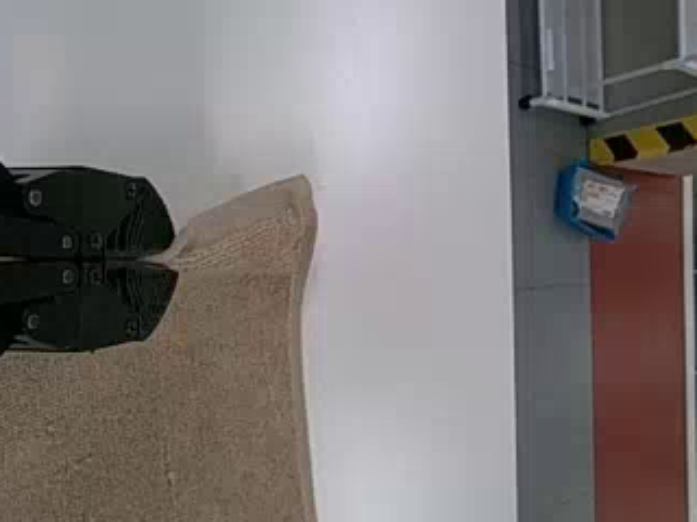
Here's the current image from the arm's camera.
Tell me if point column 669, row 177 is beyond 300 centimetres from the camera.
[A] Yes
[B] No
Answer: B
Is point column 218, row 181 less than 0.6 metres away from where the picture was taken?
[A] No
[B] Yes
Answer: B
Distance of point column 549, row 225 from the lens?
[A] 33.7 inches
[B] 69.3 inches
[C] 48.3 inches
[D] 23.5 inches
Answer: B
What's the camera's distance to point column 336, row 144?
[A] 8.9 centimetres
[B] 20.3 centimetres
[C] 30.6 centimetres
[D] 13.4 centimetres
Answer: C
